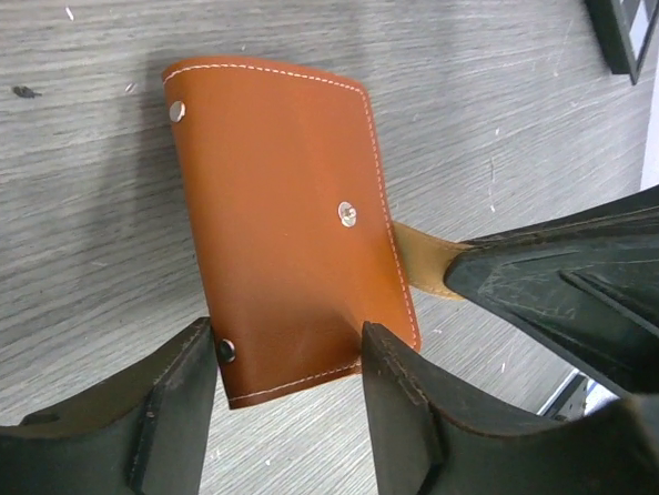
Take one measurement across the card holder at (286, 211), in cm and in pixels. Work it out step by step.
Real span ≈ 10.3 cm
Edge pixels: (292, 64), (357, 372)
Span in the image = √((357 - 292)² + (372 - 64)²) = 315 px
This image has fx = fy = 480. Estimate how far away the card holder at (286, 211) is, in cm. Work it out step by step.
Distance from the camera = focal length · real span / span in the image = 480 · 10.3 / 315 = 15.7 cm
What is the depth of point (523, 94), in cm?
33.0
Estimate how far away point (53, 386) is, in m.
0.15
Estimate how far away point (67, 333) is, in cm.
15.3
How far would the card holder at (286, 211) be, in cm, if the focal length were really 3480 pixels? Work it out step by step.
Distance from the camera = focal length · real span / span in the image = 3480 · 10.3 / 315 = 113.8 cm
